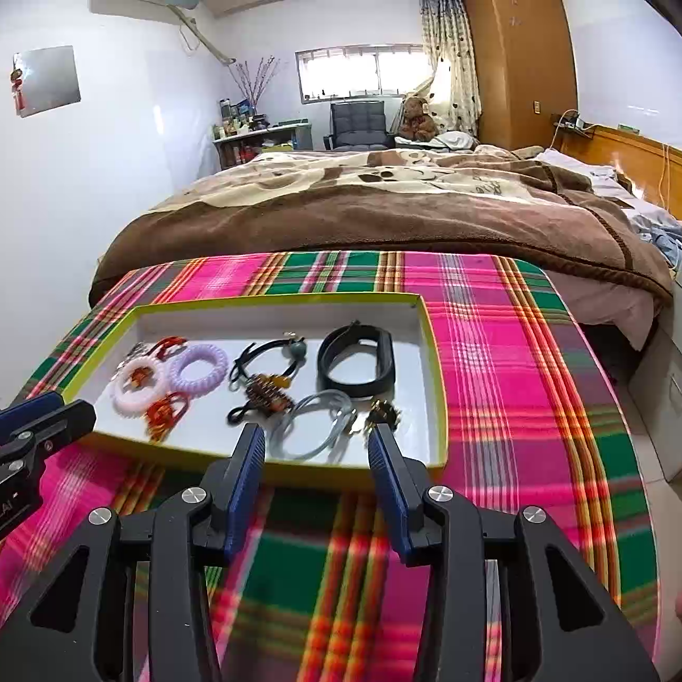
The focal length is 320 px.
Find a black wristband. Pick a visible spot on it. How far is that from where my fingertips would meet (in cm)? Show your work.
Where the fingertips would meet: at (316, 441), depth: about 12.9 cm
Black wristband: at (343, 337), depth: about 24.3 cm
Forward = object depth - fingertip depth = 24.3 - 12.9 = 11.4 cm
Right of the fingertips: about 2.2 cm
Down from the fingertips: about -4.8 cm
Straight-line distance = sqrt(forward^2 + right^2 + down^2) = sqrt(11.4^2 + 2.2^2 + (-4.8)^2) = 12.6 cm
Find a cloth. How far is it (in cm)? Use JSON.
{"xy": [536, 427], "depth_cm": 17.2}
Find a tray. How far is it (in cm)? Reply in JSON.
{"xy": [201, 439], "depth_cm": 20.3}
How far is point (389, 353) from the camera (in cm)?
21.7
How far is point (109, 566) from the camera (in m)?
0.049
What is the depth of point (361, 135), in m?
2.174
